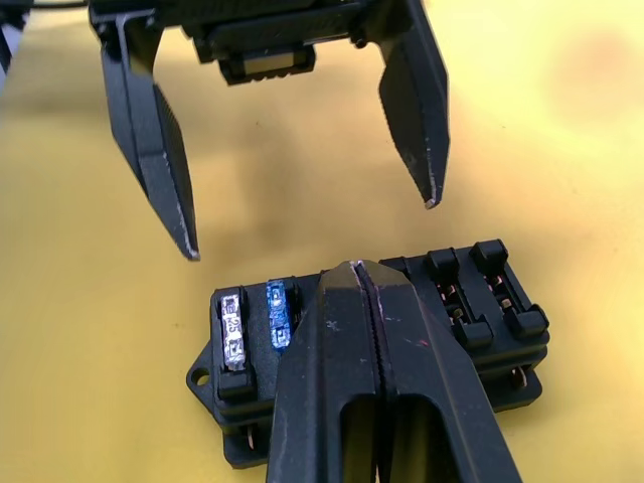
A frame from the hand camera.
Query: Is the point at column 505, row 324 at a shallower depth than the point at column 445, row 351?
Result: No.
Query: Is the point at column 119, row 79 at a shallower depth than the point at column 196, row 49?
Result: Yes.
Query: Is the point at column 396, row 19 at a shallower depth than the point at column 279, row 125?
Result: Yes.
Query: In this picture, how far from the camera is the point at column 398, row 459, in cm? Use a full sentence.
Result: Measured from the camera, the point at column 398, row 459 is 6.2cm away.
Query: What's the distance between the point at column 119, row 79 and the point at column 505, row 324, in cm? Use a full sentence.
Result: The actual distance between the point at column 119, row 79 and the point at column 505, row 324 is close to 13.5cm.
